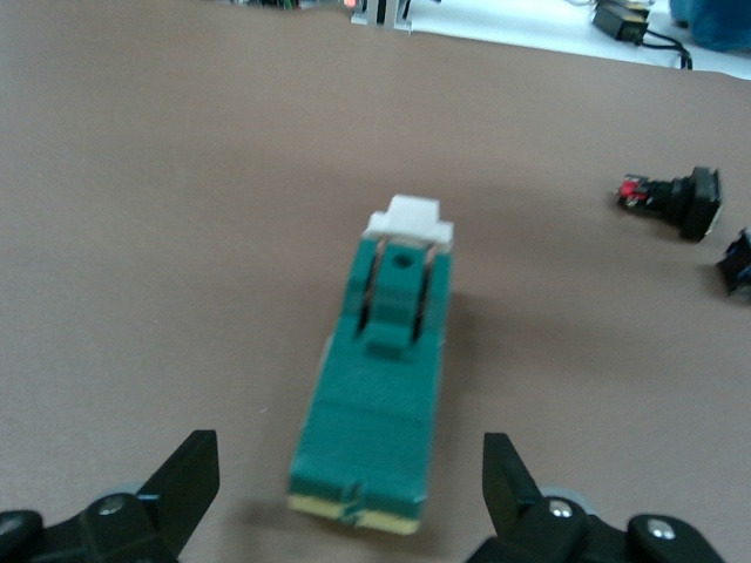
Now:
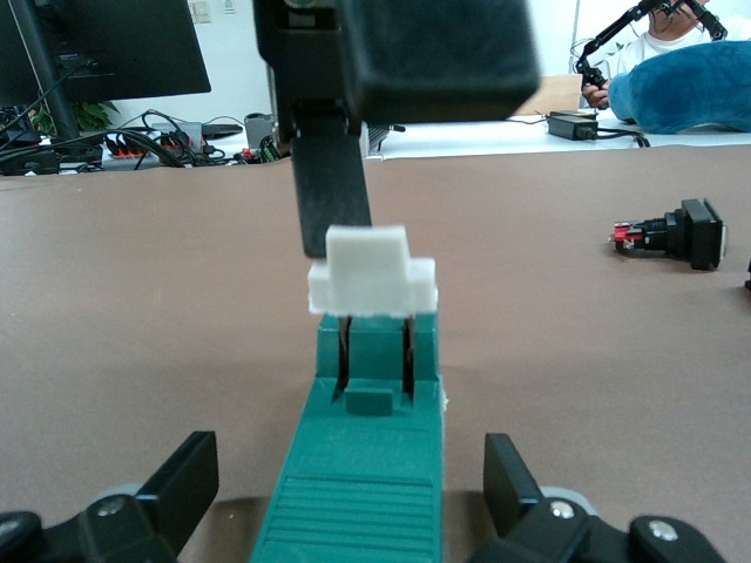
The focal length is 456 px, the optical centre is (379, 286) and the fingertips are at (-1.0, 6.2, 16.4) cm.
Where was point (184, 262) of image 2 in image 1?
[202, 137]
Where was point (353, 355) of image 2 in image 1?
[376, 302]
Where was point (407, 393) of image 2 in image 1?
[415, 340]
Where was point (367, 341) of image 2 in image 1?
[390, 290]
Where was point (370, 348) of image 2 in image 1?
[391, 296]
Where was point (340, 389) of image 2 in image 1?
[360, 329]
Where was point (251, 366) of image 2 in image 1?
[274, 272]
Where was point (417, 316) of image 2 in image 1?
[434, 271]
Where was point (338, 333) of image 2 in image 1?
[367, 276]
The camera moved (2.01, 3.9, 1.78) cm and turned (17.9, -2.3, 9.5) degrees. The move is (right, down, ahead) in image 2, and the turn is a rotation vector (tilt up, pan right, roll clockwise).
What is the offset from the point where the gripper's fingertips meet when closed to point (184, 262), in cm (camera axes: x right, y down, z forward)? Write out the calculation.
In image 1: (202, 137)
Lens distortion: small
Without the rotation = (202, 137) rotated by (-17.9, 2.3, -9.5) degrees = (220, 313)
Shift in y = 313 - 262 = 51 px
Pixels from centre = 313 - 286 = 27 px
Depth = (focal length · move down - pixels from centre · move ahead) / shift = (456 · 3.9 - 27 · 1.78) / 51 = (1778.4 - 48.06) / 51 = 1730.34 / 51 = 33.9 cm
Right of the camera = (x - centre x) · depth / focal length = (184 - 379) · 33.9 / 456 = -14.5 cm
Down from the camera = (y - centre y) · depth / focal length = (262 - 286) · 33.9 / 456 = -1.8 cm
Offset = (right, down, depth) - fingertips = (-14.5, -1.8, 33.9) - (-1.0, 6.2, 16.4) = (-13.5, -8.0, 17.5) cm
Between the fingers? no
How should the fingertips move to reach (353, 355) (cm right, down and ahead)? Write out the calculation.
In image 1: (376, 302)
Lens distortion: small
Without the rotation = (376, 302) rotated by (-17.9, 2.3, -9.5) degrees = (410, 449)
Shift in y = 449 - 355 = 94 px
Pixels from centre = 449 - 286 = 163 px
Depth = (focal length · move down - pixels from centre · move ahead) / shift = (456 · 3.9 - 163 · 1.78) / 94 = (1778.4 - 290.14) / 94 = 1488.26 / 94 = 15.8 cm
Right of the camera = (x - centre x) · depth / focal length = (353 - 379) · 15.8 / 456 = -0.9 cm
Down from the camera = (y - centre y) · depth / focal length = (355 - 286) · 15.8 / 456 = 2.4 cm
Offset = (right, down, depth) - fingertips = (-0.9, 2.4, 15.8) - (-1.0, 6.2, 16.4) = (0.1, -3.8, -0.6) cm
Between the fingers? no
